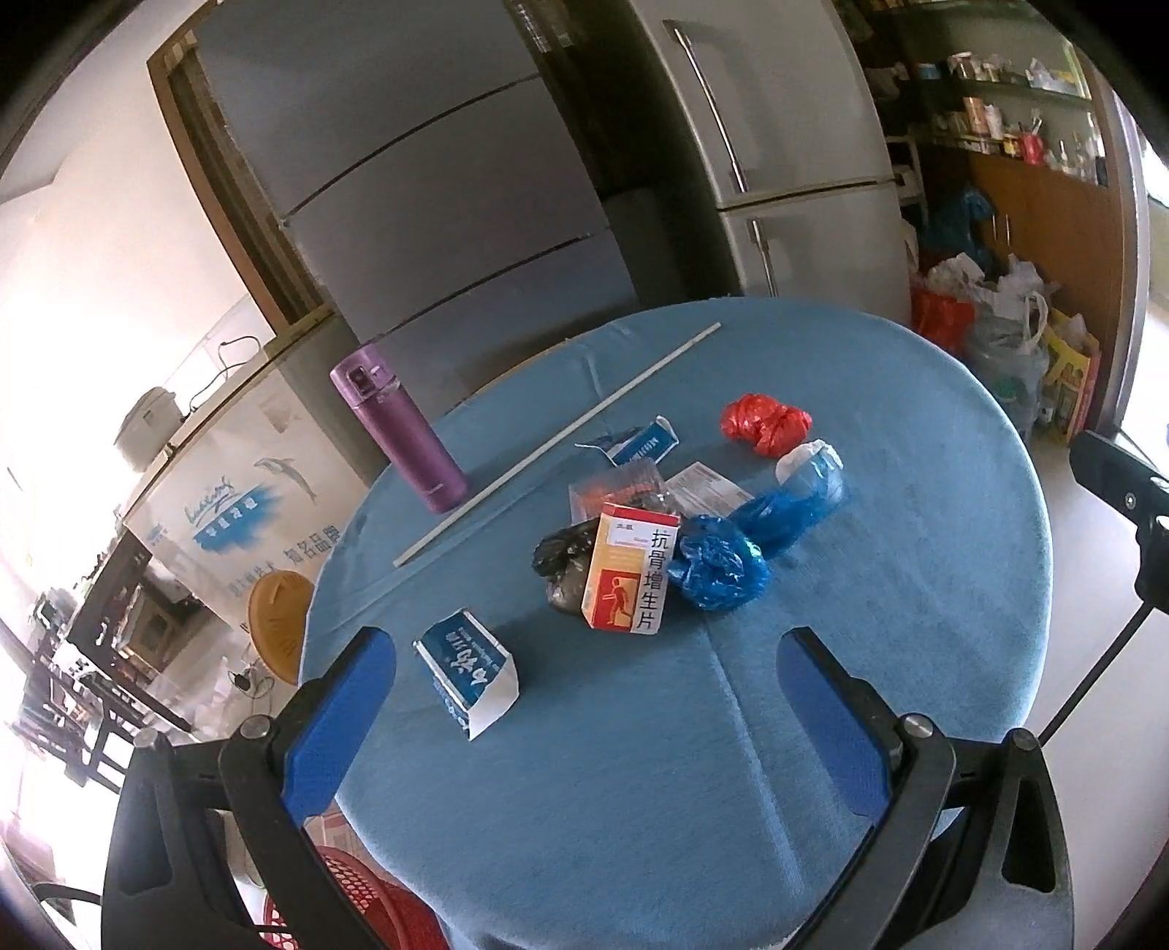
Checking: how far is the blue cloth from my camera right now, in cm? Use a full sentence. The z-distance from the camera to the blue cloth is 23.9 centimetres.
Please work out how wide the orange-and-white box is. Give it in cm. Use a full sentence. A gripper closing on the orange-and-white box needs an opening of about 5.6 centimetres.
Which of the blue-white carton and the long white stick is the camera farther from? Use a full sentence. Between the blue-white carton and the long white stick, the greater distance from the camera belongs to the long white stick.
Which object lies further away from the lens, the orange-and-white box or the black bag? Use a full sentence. As for the orange-and-white box and the black bag, the farther away is the black bag.
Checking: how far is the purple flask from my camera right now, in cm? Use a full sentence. The distance from the camera to the purple flask is 48.7 centimetres.
